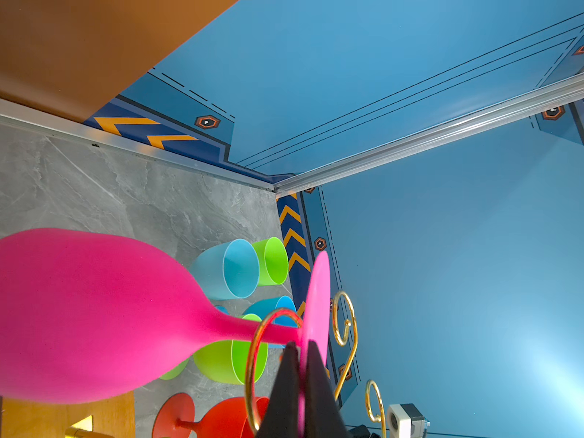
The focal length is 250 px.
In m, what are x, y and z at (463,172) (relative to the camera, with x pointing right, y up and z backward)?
(0.483, 0.122, -0.666)

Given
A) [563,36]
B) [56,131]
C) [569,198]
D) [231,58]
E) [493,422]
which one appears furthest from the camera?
[493,422]

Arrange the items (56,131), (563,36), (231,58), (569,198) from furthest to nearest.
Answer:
(569,198)
(563,36)
(56,131)
(231,58)

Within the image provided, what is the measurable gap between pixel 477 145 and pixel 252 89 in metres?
0.631

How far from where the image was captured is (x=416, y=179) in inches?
28.39

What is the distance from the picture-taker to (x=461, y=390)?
25.59 inches

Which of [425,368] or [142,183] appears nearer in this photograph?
[142,183]

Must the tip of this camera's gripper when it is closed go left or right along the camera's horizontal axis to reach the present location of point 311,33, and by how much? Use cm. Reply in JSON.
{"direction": "right", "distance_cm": 2.3}

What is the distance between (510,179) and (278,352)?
0.753 metres

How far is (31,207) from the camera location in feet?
1.025

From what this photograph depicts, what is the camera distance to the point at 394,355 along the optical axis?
731 mm

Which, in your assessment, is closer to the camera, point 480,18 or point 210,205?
point 480,18

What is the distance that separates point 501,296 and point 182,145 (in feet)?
2.784

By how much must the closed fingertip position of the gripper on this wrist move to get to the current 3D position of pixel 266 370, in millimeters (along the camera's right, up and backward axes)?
(-65, -305, -529)

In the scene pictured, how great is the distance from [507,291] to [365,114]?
0.558 meters

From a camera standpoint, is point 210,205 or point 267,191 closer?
point 210,205

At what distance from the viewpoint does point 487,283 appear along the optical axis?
0.632 meters

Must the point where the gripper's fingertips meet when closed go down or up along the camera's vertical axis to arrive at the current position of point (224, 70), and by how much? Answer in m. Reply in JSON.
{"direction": "up", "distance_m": 0.247}

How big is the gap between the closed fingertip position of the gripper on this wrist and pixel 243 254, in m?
0.325

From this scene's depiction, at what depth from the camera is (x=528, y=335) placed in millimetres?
589

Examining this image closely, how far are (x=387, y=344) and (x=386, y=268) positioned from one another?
8.42 inches

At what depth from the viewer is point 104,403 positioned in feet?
1.040

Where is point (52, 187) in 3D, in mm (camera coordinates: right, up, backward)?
(-312, 38, -334)

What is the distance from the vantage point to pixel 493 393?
2.026 feet

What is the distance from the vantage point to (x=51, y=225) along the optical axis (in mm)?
325

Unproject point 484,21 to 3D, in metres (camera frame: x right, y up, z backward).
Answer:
(0.286, 0.273, -0.347)

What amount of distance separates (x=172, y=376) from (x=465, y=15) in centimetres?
67.9
